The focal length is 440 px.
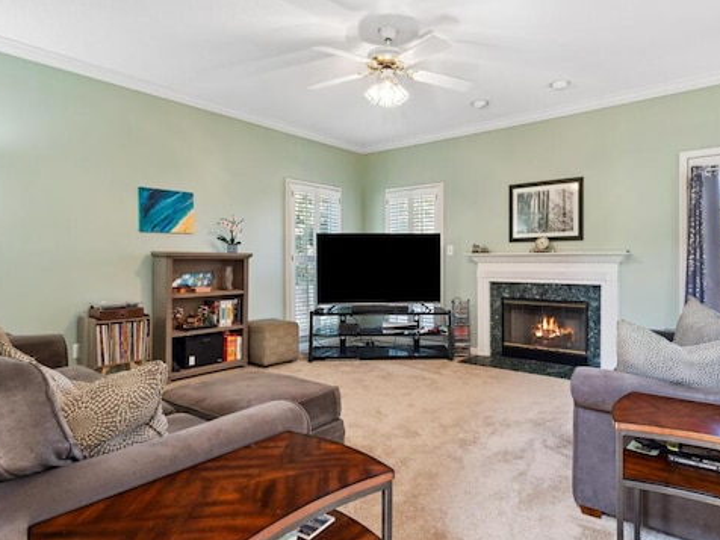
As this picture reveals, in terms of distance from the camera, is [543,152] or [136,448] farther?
[543,152]

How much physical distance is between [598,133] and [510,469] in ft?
11.5

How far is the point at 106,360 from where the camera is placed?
382 centimetres

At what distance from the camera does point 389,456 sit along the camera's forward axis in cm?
252

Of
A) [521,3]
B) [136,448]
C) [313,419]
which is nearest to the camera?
[136,448]

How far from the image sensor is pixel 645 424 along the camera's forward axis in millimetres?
1372

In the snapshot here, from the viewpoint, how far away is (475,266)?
527 centimetres

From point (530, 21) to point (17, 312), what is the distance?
4.31 metres

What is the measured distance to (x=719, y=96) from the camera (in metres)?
3.59

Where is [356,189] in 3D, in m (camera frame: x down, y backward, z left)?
(-1.15, -6.35, 0.03)

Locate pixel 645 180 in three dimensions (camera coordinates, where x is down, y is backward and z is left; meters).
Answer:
(-0.85, -4.01, -2.71)

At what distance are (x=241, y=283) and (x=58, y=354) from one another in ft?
6.69

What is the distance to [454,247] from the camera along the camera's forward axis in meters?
5.47

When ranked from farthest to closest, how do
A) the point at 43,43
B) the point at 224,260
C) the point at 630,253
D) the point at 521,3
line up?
1. the point at 224,260
2. the point at 630,253
3. the point at 43,43
4. the point at 521,3

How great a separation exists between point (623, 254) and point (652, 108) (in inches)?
55.1

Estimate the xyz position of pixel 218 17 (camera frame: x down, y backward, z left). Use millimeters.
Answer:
(-1671, -2976, 923)

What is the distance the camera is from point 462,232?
539 centimetres

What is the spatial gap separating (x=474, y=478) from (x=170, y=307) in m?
3.07

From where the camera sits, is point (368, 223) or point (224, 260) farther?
point (368, 223)

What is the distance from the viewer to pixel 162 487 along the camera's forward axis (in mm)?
1067

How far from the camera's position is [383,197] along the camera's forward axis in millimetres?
6166

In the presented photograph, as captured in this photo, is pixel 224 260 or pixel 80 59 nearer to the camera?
pixel 80 59

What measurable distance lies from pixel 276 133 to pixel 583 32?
347 cm
